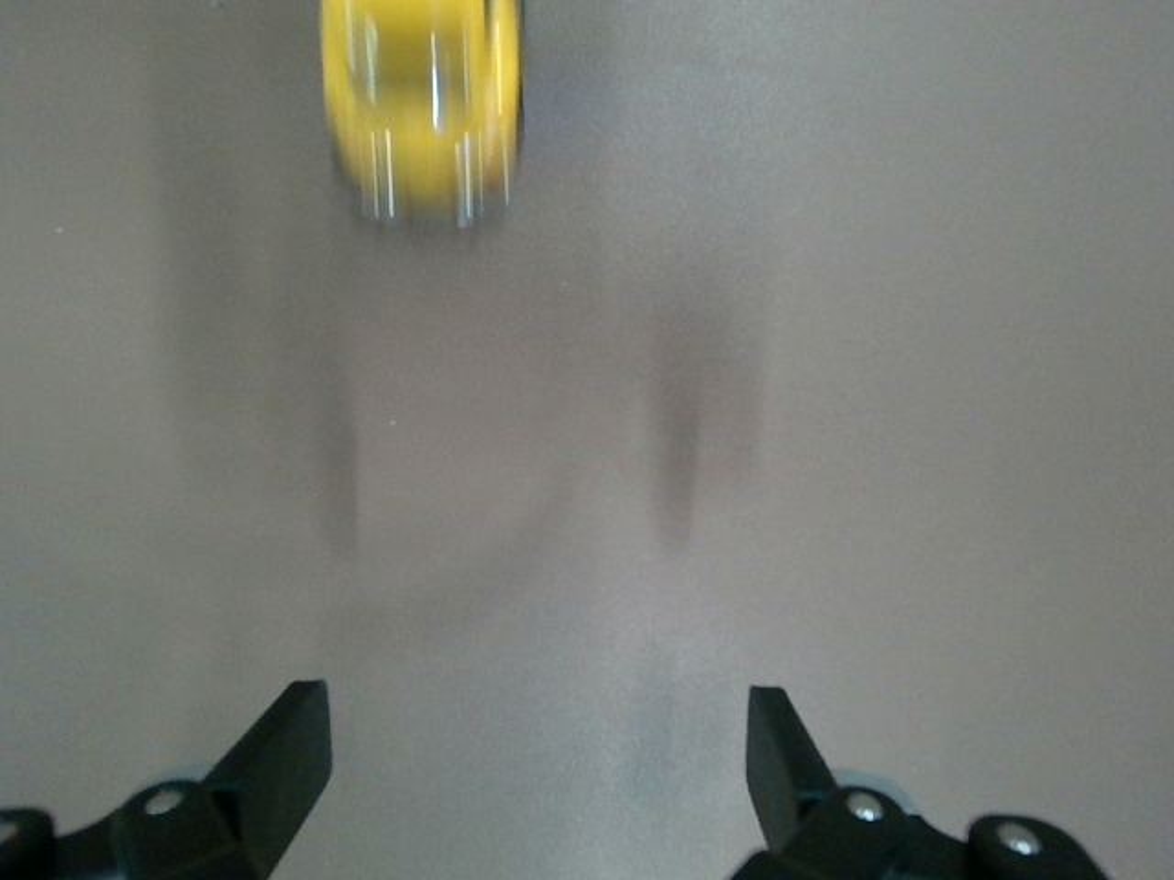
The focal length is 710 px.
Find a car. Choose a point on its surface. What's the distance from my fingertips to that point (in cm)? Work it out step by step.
Where the fingertips would meet: pixel (544, 701), depth ≈ 16.4 cm
Car: pixel (420, 110), depth ≈ 17.4 cm
Ahead = object depth - fingertip depth = 17.4 - 16.4 = 1.0 cm
Right of the fingertips ≈ -3.1 cm
Down from the fingertips ≈ -14.2 cm
Total distance = √(ahead² + right² + down²) = √(1.0² + (-3.1)² + (-14.2)²) = 14.6 cm
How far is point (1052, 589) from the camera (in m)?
0.207
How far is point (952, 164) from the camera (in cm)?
18.7
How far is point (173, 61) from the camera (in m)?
0.174
